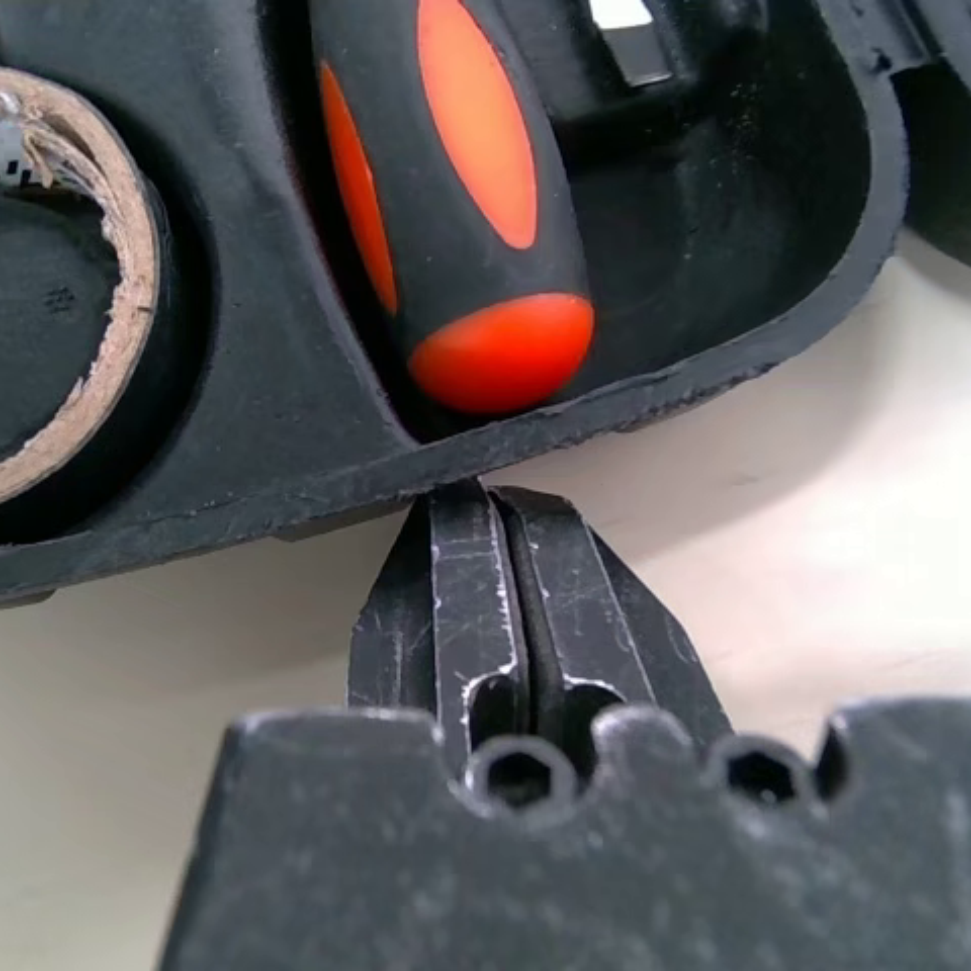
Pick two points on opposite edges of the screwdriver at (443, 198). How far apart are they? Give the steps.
Physical span ≈ 2.7 cm
Edges: (350, 220), (563, 171)
Span in pixels = √((563 - 350)² + (220 - 171)²) = 219 px
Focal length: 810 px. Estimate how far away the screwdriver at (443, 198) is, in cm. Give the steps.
Distance from the camera = focal length · physical span / span in pixels = 810 · 2.7 / 219 = 10.0 cm
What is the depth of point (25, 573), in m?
0.084
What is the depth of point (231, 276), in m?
0.101
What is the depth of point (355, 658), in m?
0.069
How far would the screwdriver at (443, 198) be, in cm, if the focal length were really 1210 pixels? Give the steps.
Distance from the camera = focal length · physical span / span in pixels = 1210 · 2.7 / 219 = 14.9 cm
